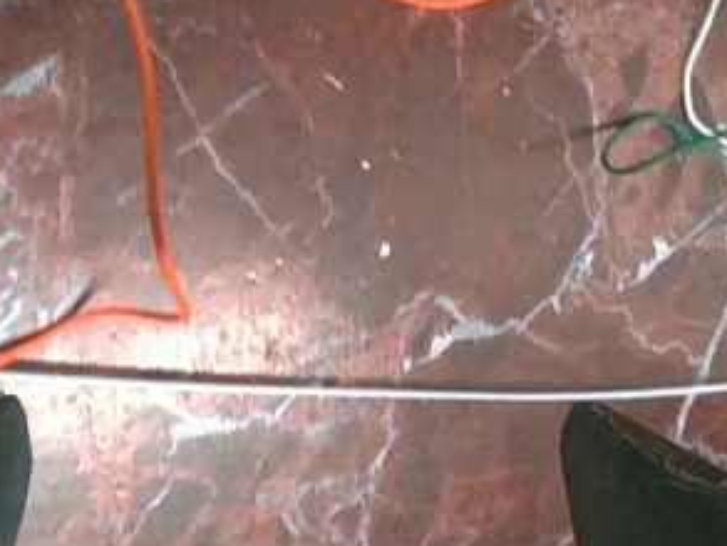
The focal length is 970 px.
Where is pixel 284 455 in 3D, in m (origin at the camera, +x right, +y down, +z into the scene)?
(-0.021, 0.049, 0.257)

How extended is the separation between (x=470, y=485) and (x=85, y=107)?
0.174 m

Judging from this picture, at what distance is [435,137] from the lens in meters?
0.256

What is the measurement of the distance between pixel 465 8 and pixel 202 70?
76 mm

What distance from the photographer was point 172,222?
0.217 m

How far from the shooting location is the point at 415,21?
24.1 centimetres

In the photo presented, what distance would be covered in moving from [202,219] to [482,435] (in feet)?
0.415

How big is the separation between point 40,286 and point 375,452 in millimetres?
114

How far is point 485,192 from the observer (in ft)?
0.897

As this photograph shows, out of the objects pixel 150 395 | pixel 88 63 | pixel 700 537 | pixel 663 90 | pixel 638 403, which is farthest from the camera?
pixel 638 403

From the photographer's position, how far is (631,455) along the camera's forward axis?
0.119 meters

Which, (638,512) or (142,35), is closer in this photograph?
(638,512)

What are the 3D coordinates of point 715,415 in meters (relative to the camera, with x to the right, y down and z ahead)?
(0.136, 0.055, 0.382)

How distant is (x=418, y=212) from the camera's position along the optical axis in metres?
0.260

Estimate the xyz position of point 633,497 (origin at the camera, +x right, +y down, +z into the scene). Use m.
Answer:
(0.032, 0.027, 0.116)

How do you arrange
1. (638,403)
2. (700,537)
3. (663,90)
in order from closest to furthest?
(700,537) → (663,90) → (638,403)

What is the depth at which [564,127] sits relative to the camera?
285 mm

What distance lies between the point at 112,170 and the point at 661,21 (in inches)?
6.97

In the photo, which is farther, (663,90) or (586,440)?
(663,90)

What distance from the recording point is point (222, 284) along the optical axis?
0.753 ft

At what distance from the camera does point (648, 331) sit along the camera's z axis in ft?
1.114

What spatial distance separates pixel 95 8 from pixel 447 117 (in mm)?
100

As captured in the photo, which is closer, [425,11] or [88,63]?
[88,63]
